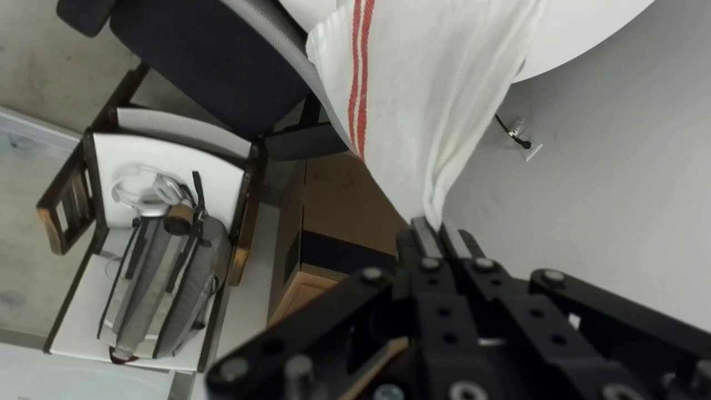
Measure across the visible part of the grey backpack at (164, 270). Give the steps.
True size ≈ 32.5 cm
Edge pixels: (122, 256), (218, 288)
Apparent size = sqrt((218 - 122)^2 + (288 - 256)^2) = 101 px
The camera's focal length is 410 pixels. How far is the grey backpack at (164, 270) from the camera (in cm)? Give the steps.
Distance = focal length * true size / apparent size = 410 * 32.5 / 101 = 131.9 cm
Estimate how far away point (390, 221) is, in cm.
168.9
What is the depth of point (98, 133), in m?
1.20
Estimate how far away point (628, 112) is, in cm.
108.1
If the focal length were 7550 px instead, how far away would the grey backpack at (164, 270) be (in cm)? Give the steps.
Distance = focal length * true size / apparent size = 7550 * 32.5 / 101 = 2429.5 cm
